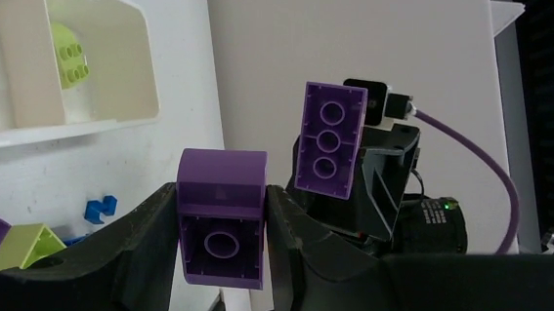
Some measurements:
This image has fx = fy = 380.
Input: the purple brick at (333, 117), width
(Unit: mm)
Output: Close to 31mm.
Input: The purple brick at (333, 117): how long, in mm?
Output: That's around 56mm.
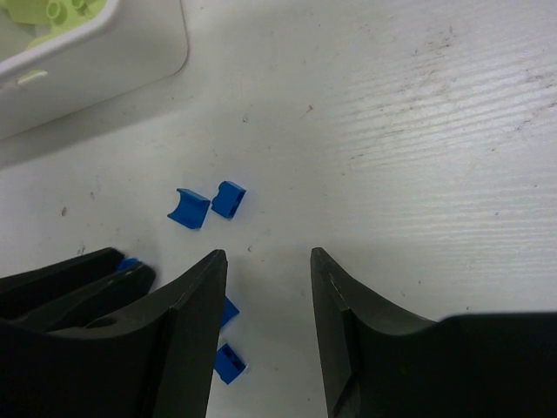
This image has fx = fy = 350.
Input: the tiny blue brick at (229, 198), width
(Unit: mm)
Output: Close to 11mm.
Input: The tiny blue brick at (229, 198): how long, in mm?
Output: That's around 16mm.
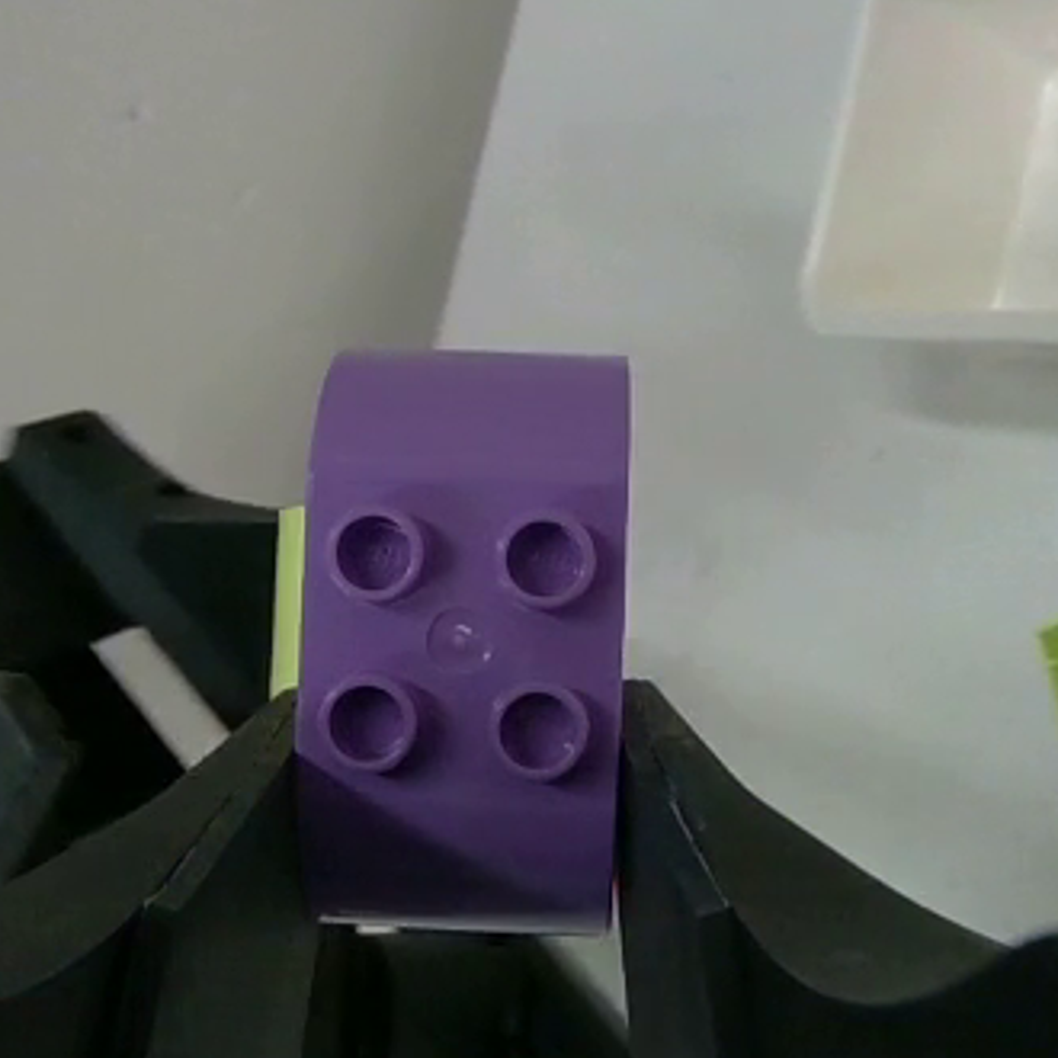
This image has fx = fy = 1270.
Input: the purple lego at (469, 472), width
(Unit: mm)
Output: Close to 31mm.
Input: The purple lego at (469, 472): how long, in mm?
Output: That's around 58mm.
